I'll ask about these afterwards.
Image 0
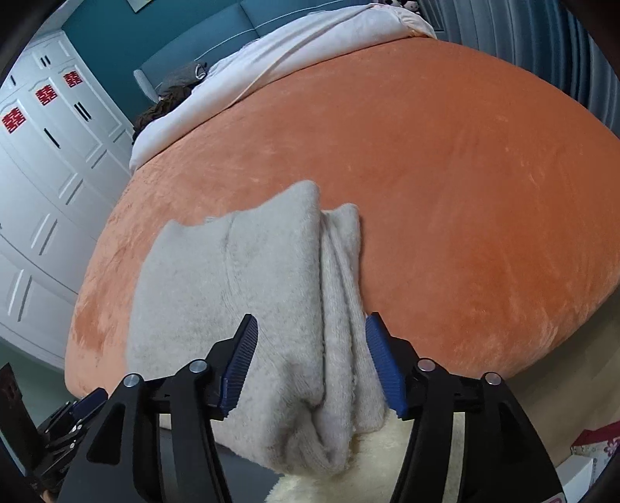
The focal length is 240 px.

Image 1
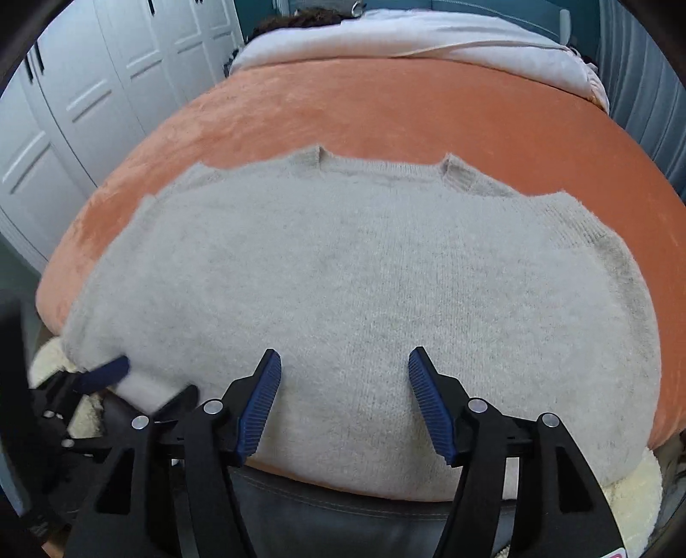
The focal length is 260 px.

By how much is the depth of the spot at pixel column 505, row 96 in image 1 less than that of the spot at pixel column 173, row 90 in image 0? 511 millimeters.
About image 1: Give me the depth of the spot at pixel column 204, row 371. About 132 millimeters.
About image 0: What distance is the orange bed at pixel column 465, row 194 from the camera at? About 212 millimeters.
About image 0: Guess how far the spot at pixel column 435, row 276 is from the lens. About 184 millimeters.
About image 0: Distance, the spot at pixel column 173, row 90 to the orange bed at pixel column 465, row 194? About 1450 millimeters.
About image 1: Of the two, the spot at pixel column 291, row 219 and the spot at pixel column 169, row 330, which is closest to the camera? The spot at pixel column 169, row 330.
